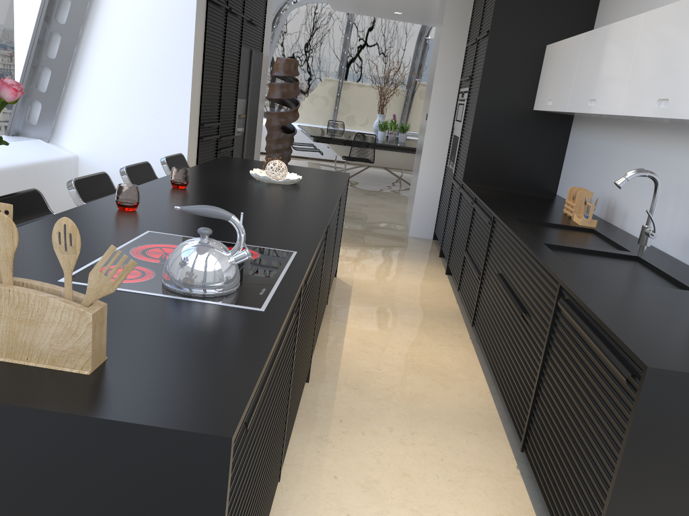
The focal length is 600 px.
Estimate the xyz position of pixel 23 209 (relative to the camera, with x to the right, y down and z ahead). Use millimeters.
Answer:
(-1374, -209, 2557)

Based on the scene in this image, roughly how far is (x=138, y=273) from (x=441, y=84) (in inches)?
205

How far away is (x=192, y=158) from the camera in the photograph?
531cm

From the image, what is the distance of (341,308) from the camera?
419 centimetres

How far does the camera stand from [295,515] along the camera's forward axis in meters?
2.09

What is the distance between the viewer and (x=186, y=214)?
2.56 m

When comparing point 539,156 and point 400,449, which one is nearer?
point 400,449

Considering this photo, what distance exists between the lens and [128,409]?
1048 millimetres

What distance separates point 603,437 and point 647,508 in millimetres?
216

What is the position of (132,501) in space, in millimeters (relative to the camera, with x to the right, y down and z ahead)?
(-372, 429, 1049)

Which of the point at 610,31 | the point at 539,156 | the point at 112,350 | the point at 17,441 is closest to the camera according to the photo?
the point at 17,441

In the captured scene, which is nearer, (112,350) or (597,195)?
(112,350)

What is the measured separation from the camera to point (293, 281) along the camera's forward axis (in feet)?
6.12

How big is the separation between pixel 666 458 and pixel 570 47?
3.36m

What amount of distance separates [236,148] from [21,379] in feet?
19.2

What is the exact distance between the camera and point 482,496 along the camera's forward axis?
2.33 meters

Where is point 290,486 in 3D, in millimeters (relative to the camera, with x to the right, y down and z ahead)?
(-204, 859, 2243)

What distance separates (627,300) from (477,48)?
3.87 m

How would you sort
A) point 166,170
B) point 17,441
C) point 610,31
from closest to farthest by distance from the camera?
point 17,441 < point 610,31 < point 166,170

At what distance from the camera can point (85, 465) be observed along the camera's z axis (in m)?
1.04

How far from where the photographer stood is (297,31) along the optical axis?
12190 millimetres

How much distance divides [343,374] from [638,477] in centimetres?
176
